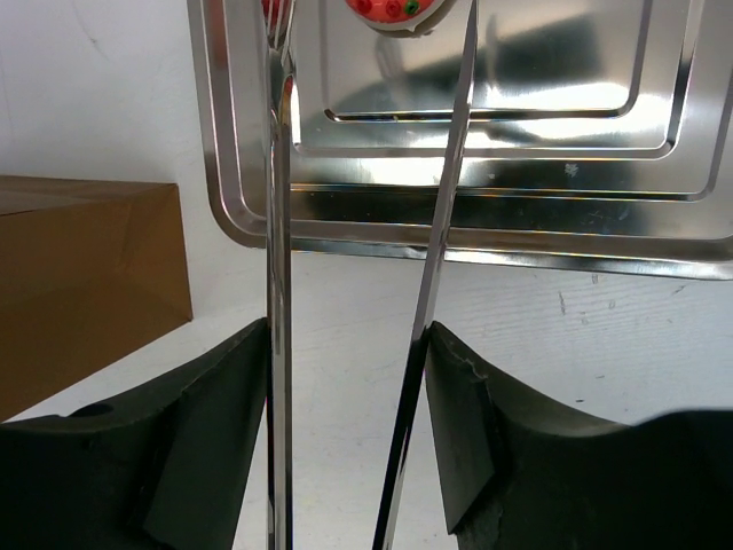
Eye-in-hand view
Q1. How far from the camera would you say the surface at x=166, y=307 is (inches)? Return JSON.
A1. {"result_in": 13.3}

Q2. Find the distance between the surface at x=566, y=410 and the camera. Answer in inches. Return JSON.
A2. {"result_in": 3.1}

Q3. Say whether the surface at x=184, y=316 is located less than 30in from the camera that shot this. Return JSON.
A3. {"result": true}

Q4. Compute the norm of the vector from the surface at x=184, y=316 to the surface at x=111, y=217. Answer in inches. Return JSON.
A4. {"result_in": 4.2}

Q5. depth from camera for the surface at x=201, y=50
Answer in inches. Return JSON.
A5. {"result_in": 11.5}

Q6. Tell me how far it is between the surface at x=166, y=307 and the surface at x=566, y=410. Answer in inches. Return JSON.
A6. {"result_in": 12.6}

Q7. Estimate depth: the surface at x=625, y=62. Answer in inches. Return JSON.
A7. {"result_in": 9.1}

